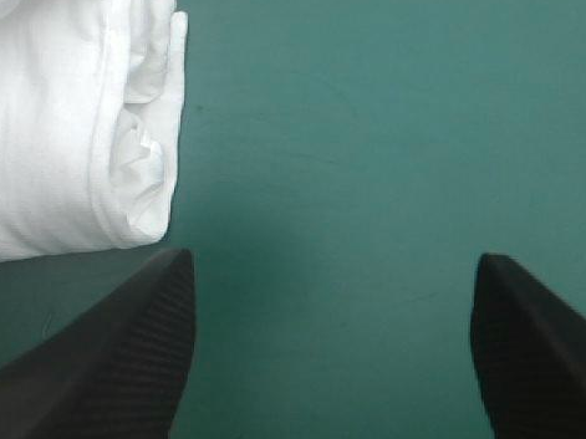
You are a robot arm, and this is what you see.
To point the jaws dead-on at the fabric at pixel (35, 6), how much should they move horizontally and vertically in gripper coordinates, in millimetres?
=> The sideways and vertical offset from the gripper's axis to the fabric at pixel (35, 6) is 122 millimetres to the left and 32 millimetres up.
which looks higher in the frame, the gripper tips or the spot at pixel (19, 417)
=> The gripper tips are higher in the frame.
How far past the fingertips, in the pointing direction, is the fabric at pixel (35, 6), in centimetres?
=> Roughly 15.2 centimetres ahead of the tips.
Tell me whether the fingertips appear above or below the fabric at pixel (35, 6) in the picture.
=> The fingertips appear below the fabric at pixel (35, 6) in the picture.
